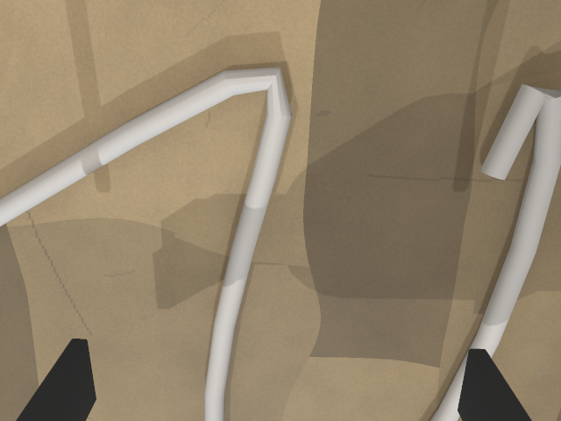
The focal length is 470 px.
Q1. How far is the spot at (256, 407) from me, looking through this camera in metres?
A1. 0.164 m

Q2. How far off is the spot at (301, 82) from whoever took this picture in metres?
A2. 0.126 m

Q3. Camera distance of the spot at (30, 388) in metres?
A3. 0.160 m

Q4. Give me the depth of the spot at (444, 235). Answer in metres.
A4. 0.142 m

